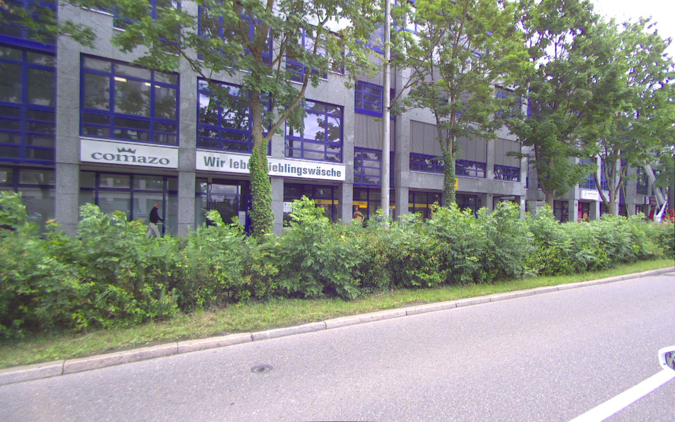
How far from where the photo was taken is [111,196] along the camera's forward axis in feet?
48.9

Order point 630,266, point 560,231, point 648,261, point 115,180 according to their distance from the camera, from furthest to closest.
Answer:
point 115,180 → point 648,261 → point 630,266 → point 560,231

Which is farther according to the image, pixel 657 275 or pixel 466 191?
pixel 466 191

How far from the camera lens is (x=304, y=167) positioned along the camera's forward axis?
16.1 m

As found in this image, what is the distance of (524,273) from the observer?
8854mm

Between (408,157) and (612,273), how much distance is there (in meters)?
11.8

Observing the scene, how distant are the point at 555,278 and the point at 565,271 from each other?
109cm

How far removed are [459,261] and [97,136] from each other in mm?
12506

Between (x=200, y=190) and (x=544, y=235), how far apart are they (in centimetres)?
1412

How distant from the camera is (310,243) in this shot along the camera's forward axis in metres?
5.53

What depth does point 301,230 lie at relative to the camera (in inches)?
222

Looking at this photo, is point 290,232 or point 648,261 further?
point 648,261

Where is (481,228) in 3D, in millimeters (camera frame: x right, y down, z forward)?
(3087, 301, 7575)

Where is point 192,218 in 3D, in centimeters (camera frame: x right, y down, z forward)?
(-694, 24, 1625)

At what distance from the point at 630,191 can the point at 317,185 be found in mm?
33053

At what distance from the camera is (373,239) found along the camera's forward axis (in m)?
6.42

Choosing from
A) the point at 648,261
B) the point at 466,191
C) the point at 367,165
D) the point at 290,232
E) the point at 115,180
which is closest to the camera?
the point at 290,232

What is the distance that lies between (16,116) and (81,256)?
1115 cm

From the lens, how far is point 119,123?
12.5 m

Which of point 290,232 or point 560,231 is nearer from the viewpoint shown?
point 290,232

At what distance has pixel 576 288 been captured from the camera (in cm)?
777

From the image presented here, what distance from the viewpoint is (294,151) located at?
16.2 m

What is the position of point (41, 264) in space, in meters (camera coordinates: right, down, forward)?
(-3.26, 0.54, 3.79)
